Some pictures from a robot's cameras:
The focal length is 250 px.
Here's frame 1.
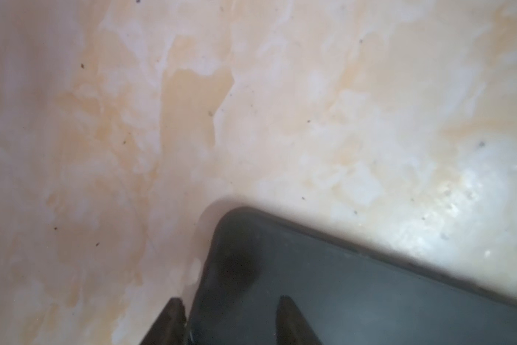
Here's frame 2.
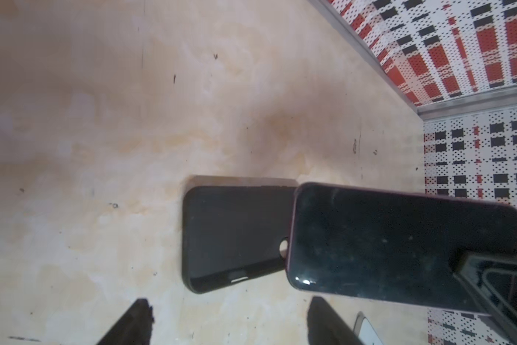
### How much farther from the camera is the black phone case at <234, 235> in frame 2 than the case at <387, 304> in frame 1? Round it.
0.11 m

